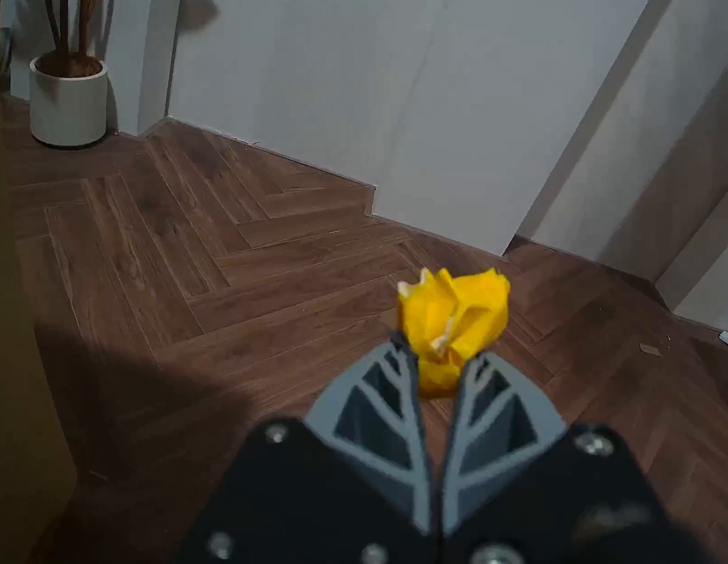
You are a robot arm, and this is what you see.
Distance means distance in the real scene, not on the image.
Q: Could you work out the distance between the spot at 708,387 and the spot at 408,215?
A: 46in
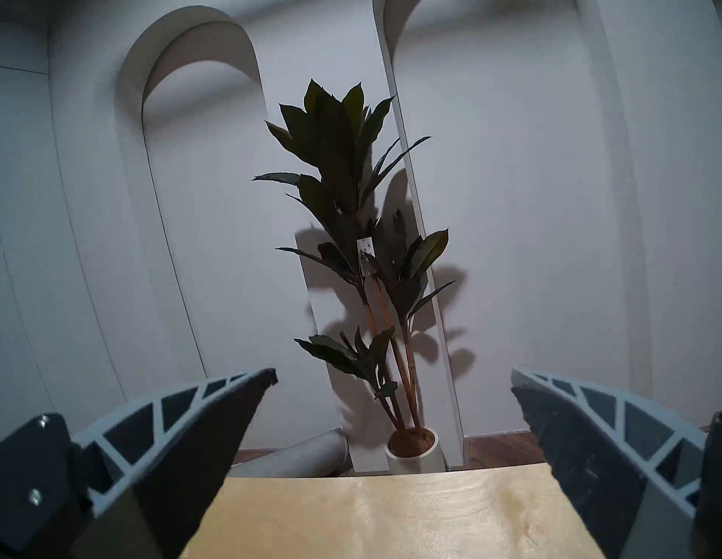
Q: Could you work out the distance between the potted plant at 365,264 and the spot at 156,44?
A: 60in
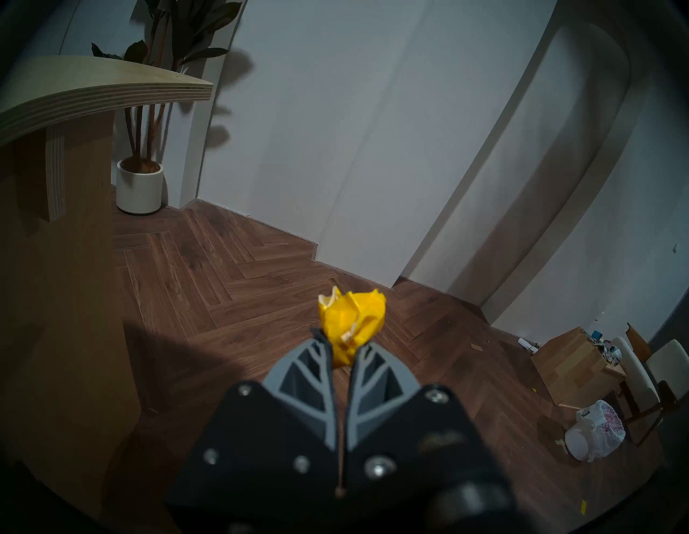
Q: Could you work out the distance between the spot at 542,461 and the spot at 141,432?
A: 59in
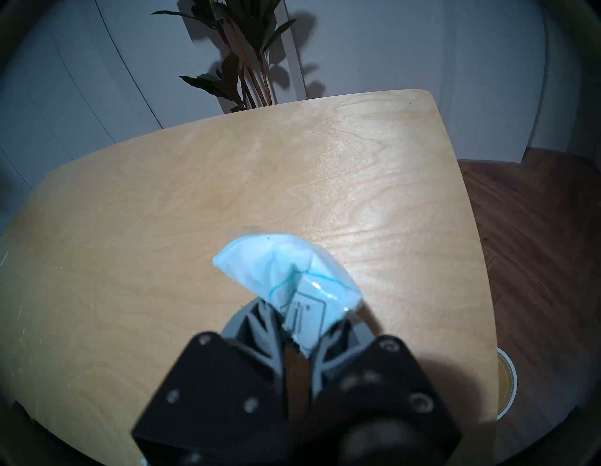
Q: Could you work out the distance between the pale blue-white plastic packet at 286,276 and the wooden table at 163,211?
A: 8in
